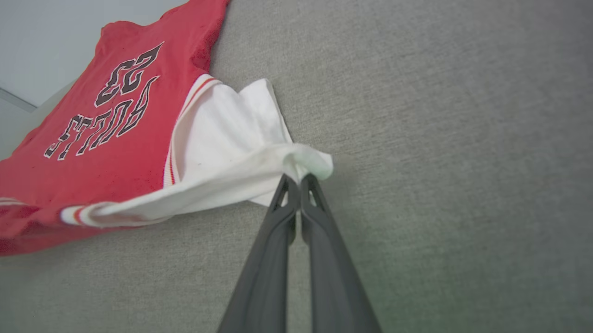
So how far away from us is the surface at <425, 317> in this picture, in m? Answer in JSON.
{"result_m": 0.085}
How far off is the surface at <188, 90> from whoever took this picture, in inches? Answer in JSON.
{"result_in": 7.2}
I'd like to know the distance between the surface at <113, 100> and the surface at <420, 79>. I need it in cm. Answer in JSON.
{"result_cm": 30.6}
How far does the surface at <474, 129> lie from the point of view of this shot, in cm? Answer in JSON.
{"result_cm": 10.4}
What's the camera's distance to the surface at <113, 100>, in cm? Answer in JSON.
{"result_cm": 25.0}
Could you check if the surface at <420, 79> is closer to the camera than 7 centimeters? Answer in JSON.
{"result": false}
